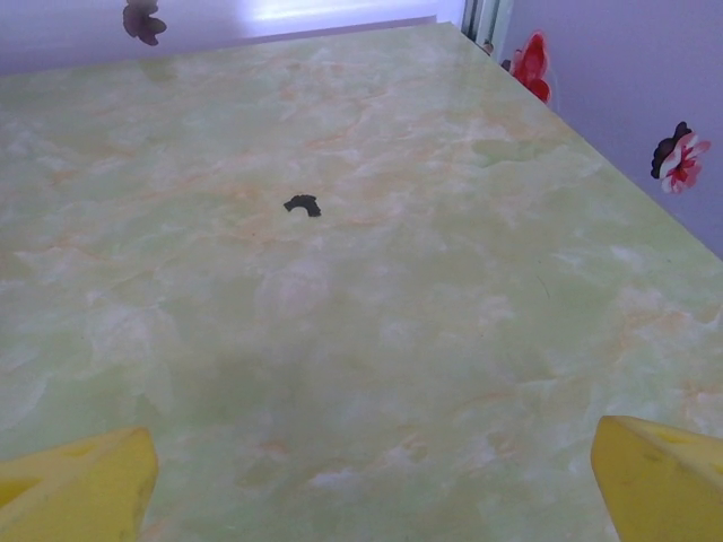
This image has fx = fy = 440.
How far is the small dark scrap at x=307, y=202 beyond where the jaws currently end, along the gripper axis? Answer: I'd say 165 millimetres.
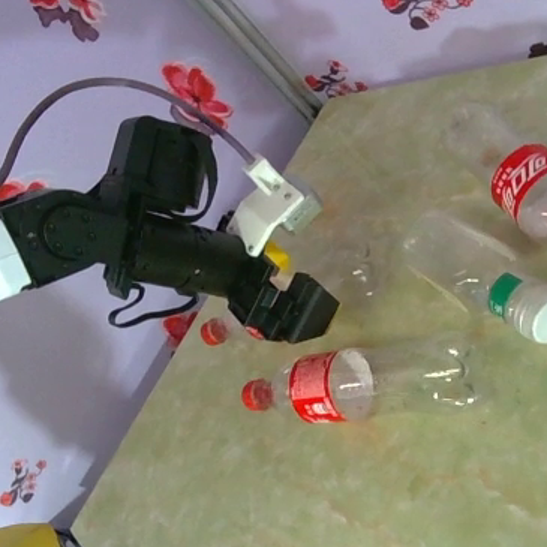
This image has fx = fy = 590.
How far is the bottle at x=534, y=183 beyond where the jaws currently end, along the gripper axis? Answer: I'd say 381 millimetres.
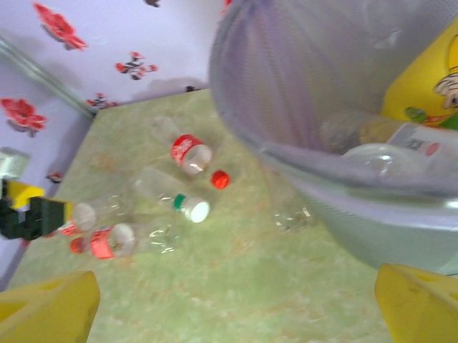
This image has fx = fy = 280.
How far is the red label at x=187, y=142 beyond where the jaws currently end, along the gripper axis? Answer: I'd say 414 millimetres.
